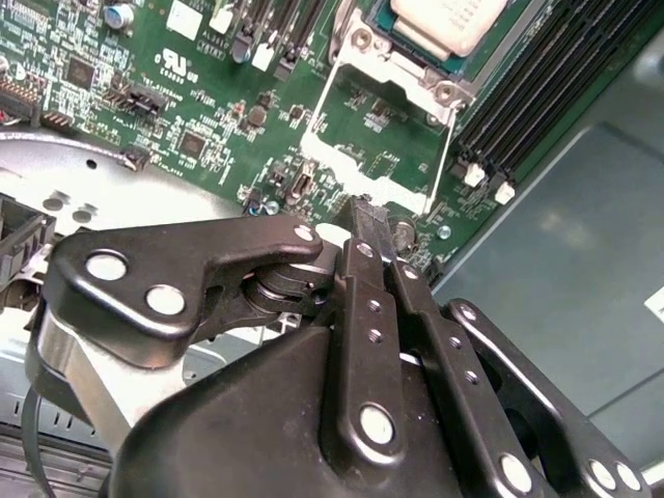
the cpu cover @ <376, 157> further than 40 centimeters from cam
no
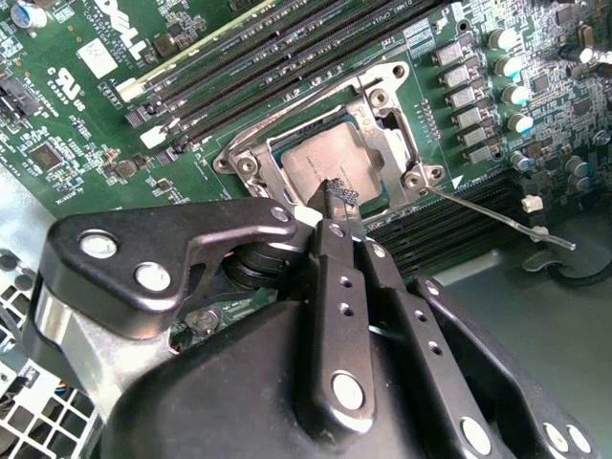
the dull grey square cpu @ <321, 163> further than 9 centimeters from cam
yes
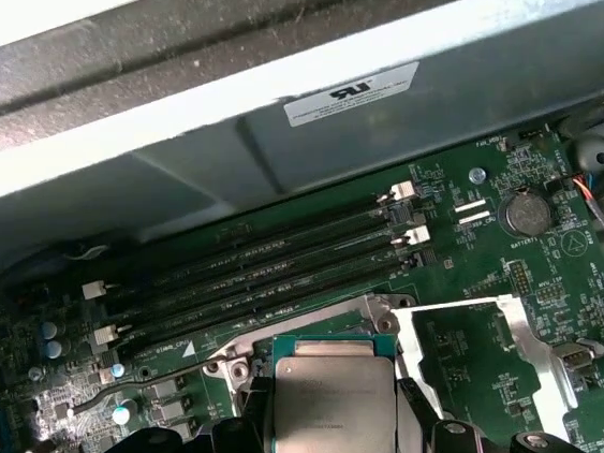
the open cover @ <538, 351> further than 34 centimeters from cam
no
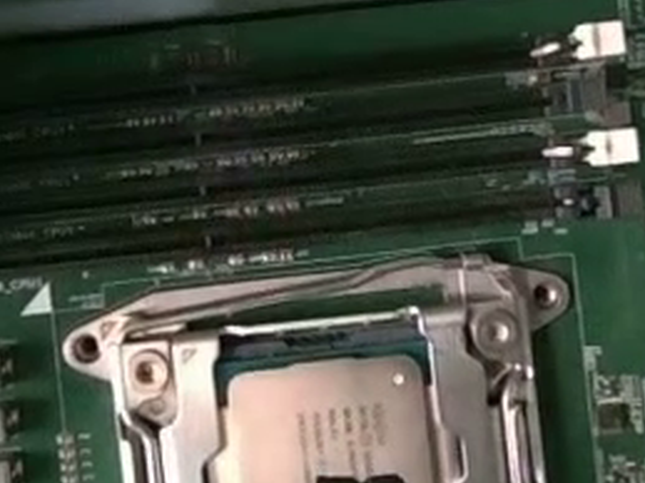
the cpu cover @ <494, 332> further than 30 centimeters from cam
no
